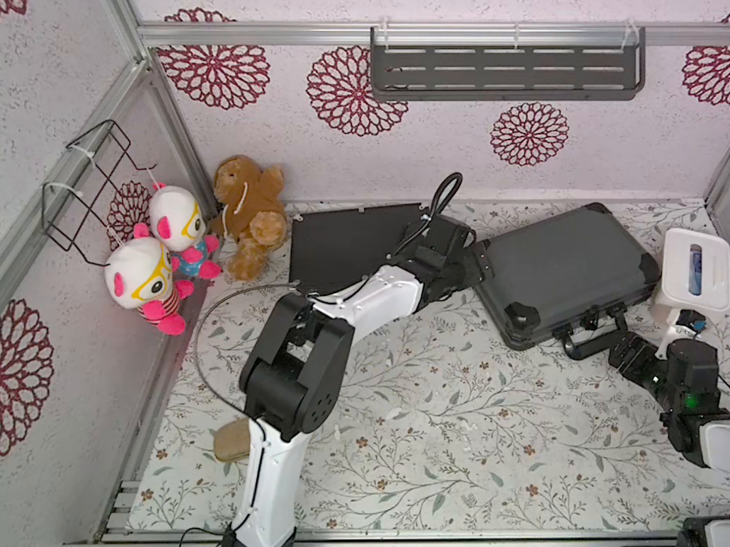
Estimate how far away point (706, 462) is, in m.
0.65
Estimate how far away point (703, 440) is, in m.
0.65
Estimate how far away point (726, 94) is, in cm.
106.9
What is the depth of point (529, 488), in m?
0.84
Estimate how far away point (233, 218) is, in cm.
112.6
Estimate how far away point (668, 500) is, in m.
0.83
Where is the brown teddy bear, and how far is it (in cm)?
(253, 219), 100.2 cm
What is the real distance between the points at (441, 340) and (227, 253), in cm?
51.2
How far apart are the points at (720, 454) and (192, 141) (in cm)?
111.0
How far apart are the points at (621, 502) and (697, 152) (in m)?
0.77
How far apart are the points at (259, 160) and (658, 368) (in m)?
0.92
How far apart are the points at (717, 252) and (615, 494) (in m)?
0.52
